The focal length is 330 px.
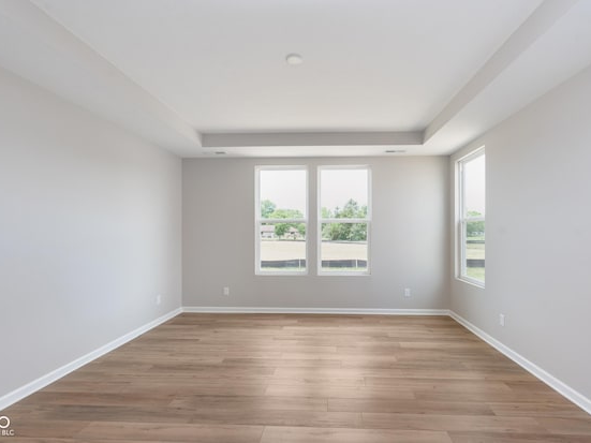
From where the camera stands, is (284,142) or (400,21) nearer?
(400,21)

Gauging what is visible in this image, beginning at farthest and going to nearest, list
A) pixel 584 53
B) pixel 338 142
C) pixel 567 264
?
1. pixel 338 142
2. pixel 567 264
3. pixel 584 53

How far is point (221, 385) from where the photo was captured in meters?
2.70

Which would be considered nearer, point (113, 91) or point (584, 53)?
point (584, 53)

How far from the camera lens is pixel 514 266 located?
10.1 ft

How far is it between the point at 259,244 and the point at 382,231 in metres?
1.93

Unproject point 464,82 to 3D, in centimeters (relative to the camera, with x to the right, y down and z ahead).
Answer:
(151, -124, 282)

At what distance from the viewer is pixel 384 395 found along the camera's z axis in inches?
97.1

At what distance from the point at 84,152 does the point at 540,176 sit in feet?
13.5

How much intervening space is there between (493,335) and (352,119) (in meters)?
2.90

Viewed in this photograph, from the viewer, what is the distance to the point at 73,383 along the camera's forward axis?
2.78m

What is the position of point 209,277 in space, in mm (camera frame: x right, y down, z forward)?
(-1320, 865, 5144)

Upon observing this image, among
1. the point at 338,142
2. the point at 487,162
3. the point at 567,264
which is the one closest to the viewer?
the point at 567,264

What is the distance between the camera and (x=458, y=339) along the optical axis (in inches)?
146

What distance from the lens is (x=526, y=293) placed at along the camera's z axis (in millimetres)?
2892

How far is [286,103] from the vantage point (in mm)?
3365

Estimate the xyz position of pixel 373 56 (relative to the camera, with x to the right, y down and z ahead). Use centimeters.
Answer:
(59, -124, 243)

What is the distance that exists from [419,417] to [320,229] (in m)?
3.20

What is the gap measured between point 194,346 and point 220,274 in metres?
1.61

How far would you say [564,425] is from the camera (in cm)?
202

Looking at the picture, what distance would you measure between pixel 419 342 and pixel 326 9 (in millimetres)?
3352

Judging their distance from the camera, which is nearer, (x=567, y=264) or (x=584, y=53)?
(x=584, y=53)

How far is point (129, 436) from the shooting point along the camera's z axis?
208 cm
